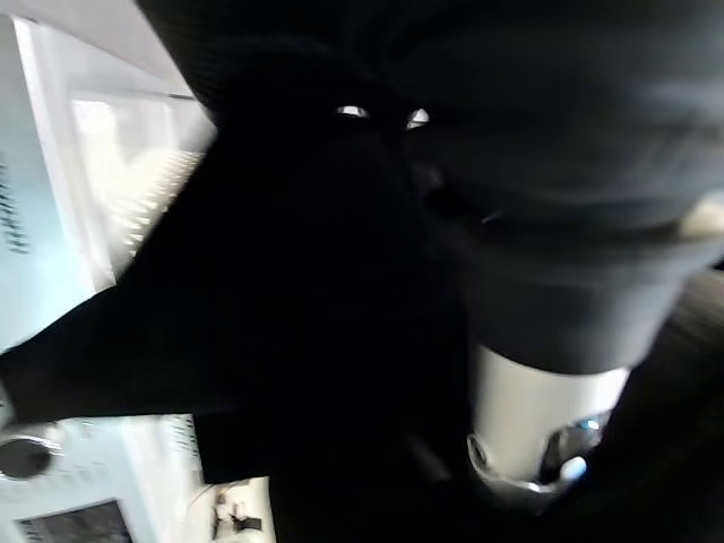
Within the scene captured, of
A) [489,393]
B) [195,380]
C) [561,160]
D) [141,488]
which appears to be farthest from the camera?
[141,488]

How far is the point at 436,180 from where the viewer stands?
0.241ft

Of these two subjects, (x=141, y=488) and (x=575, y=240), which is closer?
(x=575, y=240)

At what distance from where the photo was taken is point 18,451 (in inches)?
10.89

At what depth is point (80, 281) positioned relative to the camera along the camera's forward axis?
25.6cm

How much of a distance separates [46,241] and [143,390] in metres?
0.17

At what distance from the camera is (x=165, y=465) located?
1.386 ft

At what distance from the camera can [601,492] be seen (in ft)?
0.34

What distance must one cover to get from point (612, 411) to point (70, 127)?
0.36 metres

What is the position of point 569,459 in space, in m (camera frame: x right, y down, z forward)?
(0.055, 0.046, 0.098)

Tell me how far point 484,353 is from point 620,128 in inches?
2.25

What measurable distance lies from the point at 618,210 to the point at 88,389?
18.3cm

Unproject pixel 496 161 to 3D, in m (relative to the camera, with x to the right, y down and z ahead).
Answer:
(0.022, -0.023, 0.062)

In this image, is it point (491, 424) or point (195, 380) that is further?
point (195, 380)

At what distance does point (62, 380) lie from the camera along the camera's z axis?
0.13 meters

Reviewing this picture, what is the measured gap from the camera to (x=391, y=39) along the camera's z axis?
0.06m

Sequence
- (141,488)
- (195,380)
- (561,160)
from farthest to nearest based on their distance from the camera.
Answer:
(141,488)
(195,380)
(561,160)

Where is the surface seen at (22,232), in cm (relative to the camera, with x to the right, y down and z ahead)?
(-22.8, -4.0, 23.0)

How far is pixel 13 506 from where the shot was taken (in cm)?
30.5

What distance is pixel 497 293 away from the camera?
0.08 m

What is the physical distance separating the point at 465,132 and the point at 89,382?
15.9 centimetres

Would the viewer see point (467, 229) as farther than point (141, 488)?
No

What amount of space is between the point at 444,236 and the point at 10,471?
0.41 m
